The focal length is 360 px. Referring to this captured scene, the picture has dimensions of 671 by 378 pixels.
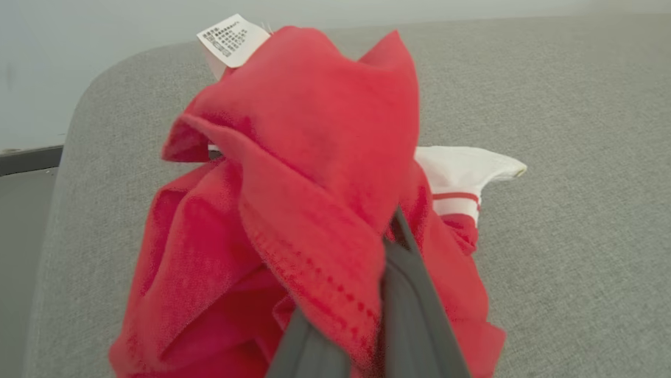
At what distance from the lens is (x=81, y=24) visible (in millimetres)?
527

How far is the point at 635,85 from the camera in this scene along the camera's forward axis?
308mm

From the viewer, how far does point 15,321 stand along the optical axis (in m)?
0.489

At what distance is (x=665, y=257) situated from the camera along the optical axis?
19.8 cm

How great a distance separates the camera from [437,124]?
0.264 metres

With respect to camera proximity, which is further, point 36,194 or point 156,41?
point 36,194

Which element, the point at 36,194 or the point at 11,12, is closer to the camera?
the point at 11,12

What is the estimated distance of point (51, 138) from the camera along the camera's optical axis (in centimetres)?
63.5

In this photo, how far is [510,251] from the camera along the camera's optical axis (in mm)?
198

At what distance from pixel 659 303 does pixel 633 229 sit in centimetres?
4.8

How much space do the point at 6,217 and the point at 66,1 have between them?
0.384 metres

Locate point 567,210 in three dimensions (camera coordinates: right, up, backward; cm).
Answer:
(14.5, -1.3, -21.8)

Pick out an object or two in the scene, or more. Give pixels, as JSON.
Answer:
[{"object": "striped red garment", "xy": [290, 164]}]

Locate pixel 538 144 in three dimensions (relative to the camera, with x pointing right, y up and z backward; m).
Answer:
(0.147, 0.033, -0.257)

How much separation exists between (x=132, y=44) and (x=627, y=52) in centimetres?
63.3

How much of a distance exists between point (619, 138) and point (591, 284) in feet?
0.456

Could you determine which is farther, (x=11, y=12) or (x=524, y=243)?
(x=11, y=12)

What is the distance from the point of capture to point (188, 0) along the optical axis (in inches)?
21.39
